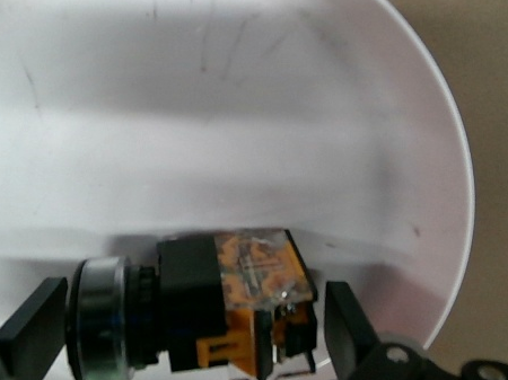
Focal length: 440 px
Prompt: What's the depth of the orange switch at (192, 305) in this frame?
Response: roughly 12 cm

